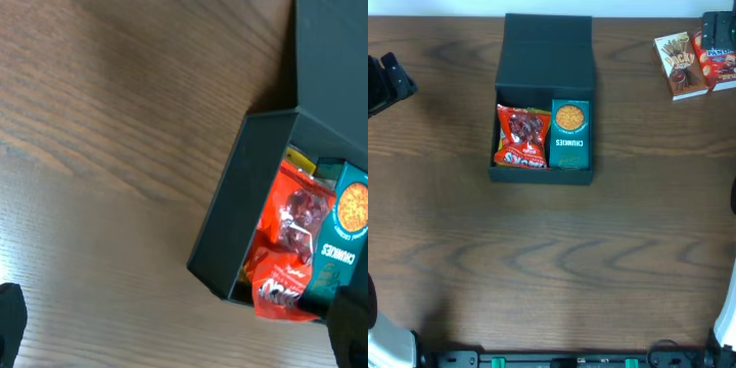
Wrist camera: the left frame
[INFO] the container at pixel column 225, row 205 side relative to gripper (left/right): Right.
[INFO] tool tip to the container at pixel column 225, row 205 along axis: 23 cm.
